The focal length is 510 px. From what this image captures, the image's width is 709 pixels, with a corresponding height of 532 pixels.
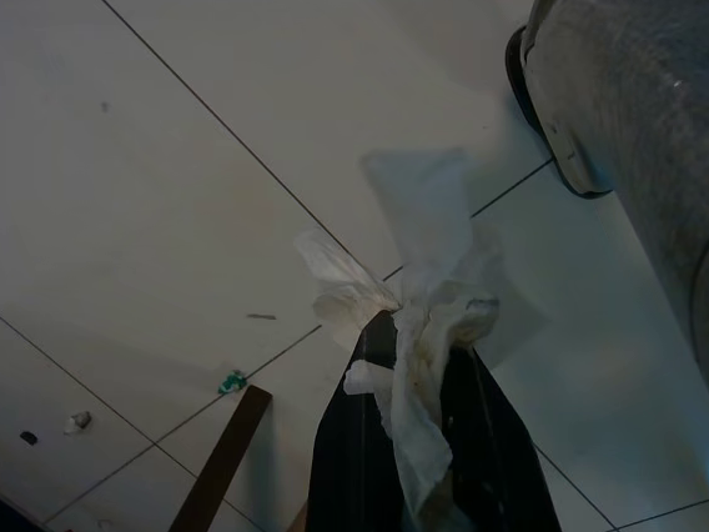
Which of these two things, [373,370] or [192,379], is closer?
[373,370]

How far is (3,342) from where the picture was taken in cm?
88.8

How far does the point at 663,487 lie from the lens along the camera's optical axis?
2.712 ft

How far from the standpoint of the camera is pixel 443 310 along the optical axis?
8.4 centimetres

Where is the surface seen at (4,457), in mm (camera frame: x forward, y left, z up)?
(1042, 714, -391)

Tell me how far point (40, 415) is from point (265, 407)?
456 millimetres

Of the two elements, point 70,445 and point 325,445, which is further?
point 70,445

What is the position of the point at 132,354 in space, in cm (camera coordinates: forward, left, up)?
(83.0, 36.0, -14.3)

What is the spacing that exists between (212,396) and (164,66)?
50.9cm

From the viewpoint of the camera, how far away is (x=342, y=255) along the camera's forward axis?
124 millimetres

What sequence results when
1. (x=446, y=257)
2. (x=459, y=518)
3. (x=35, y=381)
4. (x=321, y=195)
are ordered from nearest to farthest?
(x=459, y=518), (x=446, y=257), (x=321, y=195), (x=35, y=381)

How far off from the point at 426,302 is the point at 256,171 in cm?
60.0

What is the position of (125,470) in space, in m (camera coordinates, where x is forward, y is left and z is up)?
(0.973, 0.436, -0.389)

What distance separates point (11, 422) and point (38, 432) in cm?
5.4

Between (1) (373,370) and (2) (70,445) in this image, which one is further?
(2) (70,445)

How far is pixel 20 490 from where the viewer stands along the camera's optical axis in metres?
1.084

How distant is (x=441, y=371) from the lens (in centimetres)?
7.6

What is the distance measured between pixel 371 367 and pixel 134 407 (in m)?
0.894

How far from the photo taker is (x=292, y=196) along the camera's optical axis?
2.124 ft

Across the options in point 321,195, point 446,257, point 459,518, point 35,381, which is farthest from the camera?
point 35,381

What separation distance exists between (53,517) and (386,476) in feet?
4.362

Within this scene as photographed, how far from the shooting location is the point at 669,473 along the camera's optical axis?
0.820m

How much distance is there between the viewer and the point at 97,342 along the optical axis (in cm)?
83.5
